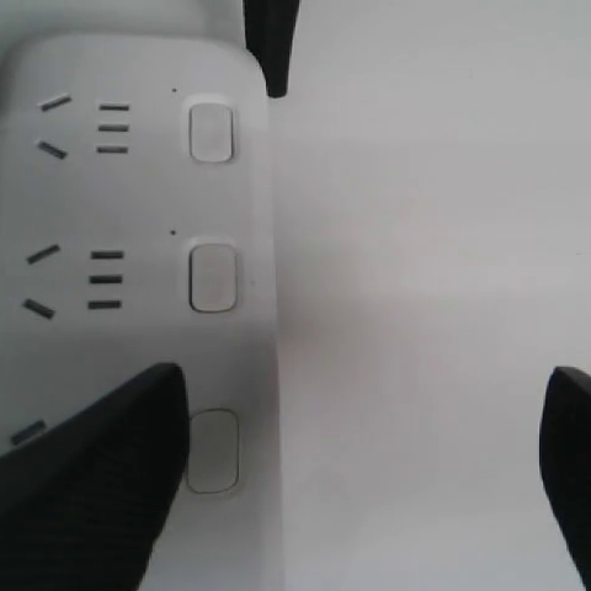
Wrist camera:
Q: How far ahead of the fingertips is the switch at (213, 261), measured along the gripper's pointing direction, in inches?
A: 1.8 inches
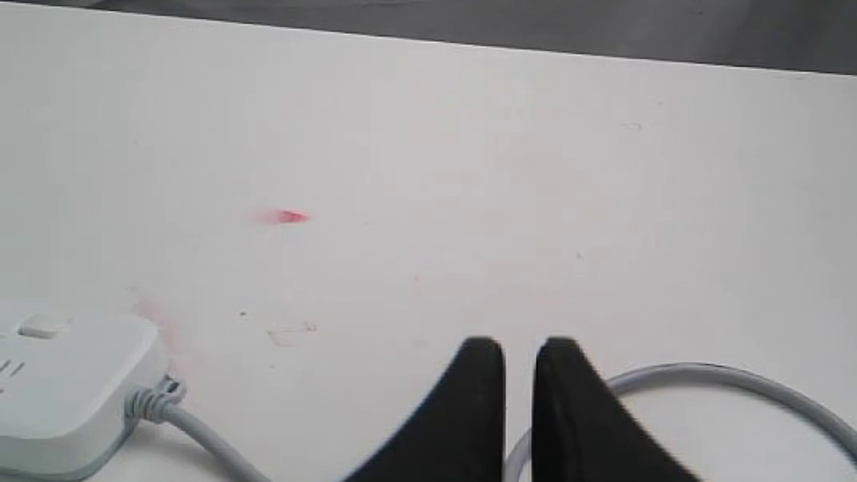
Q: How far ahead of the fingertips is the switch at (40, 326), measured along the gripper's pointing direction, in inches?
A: 8.0 inches
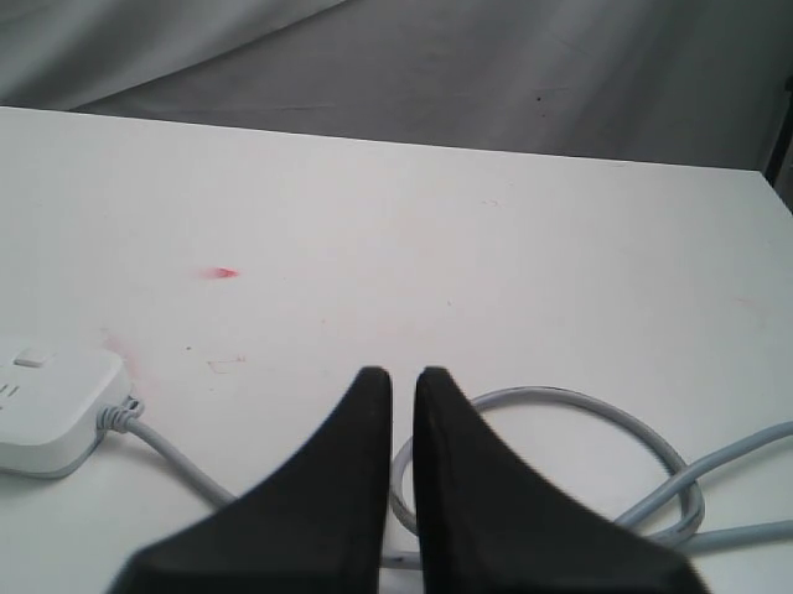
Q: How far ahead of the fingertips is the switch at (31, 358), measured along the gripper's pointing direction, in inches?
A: 8.0 inches
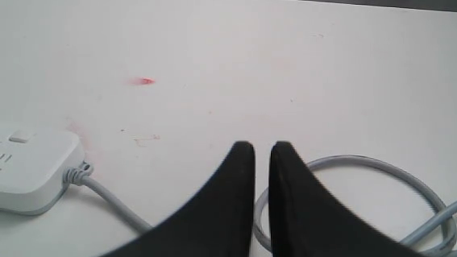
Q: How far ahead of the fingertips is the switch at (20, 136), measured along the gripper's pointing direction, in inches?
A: 8.0 inches
